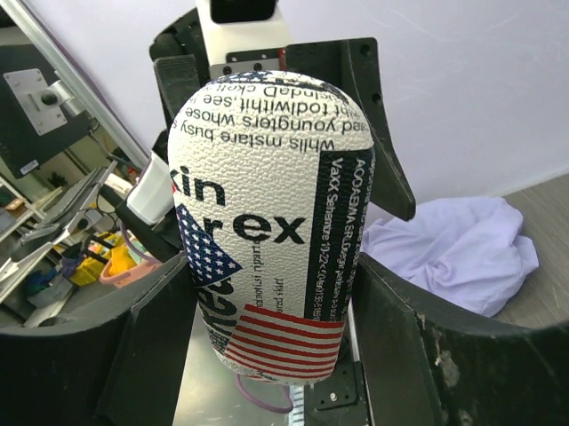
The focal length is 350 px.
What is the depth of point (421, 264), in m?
0.601
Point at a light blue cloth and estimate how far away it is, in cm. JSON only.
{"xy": [463, 250], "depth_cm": 54.2}
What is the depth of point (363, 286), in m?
0.123
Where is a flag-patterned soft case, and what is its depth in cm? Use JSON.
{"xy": [271, 160], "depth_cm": 9.3}
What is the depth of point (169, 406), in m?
0.107
